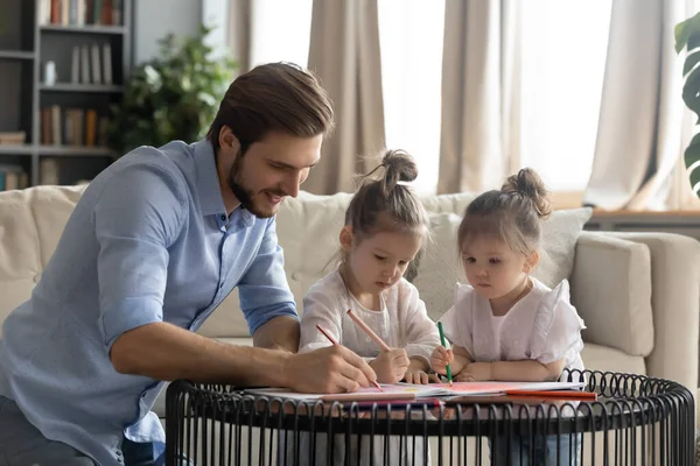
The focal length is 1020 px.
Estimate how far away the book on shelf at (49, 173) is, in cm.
607.4
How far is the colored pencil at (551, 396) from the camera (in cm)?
142.0
